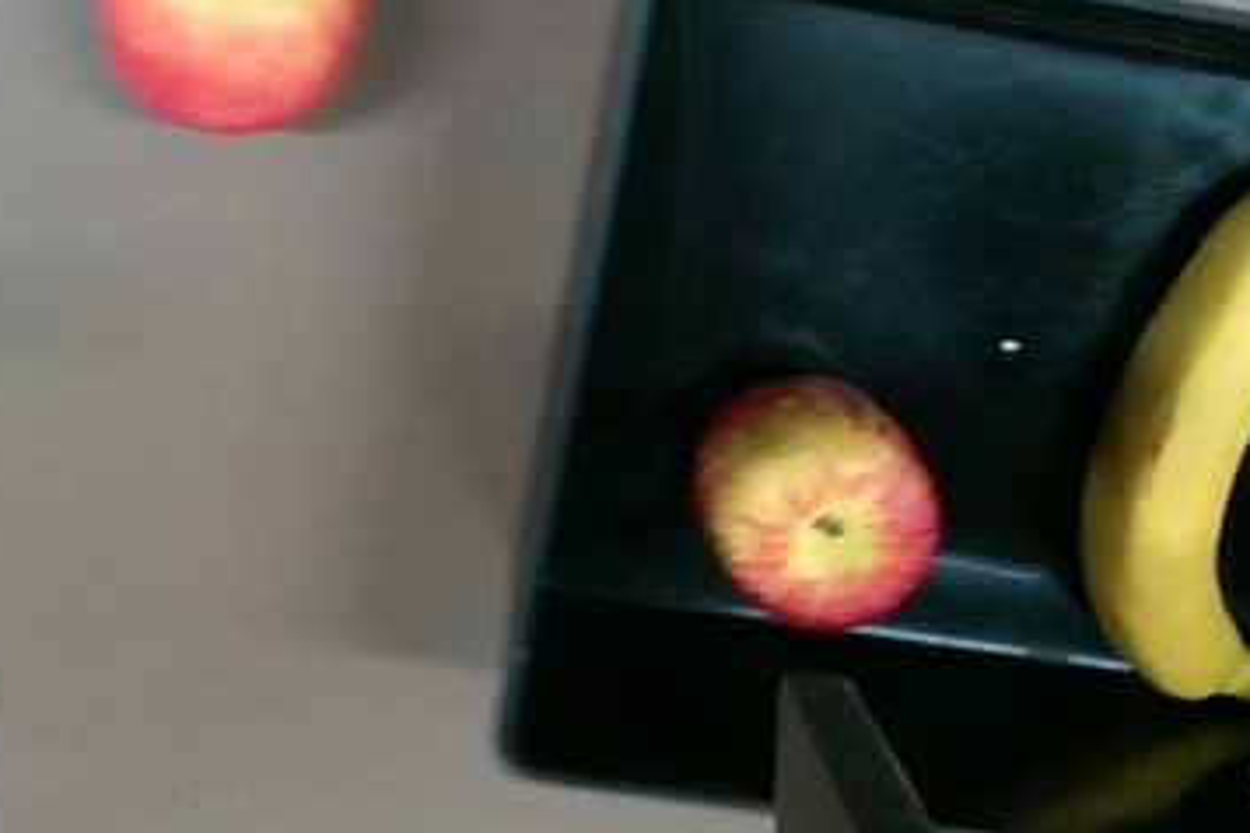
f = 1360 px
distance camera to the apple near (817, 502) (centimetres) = 40
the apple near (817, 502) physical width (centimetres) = 7
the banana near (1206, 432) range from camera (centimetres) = 43
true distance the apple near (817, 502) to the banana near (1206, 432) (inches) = 5
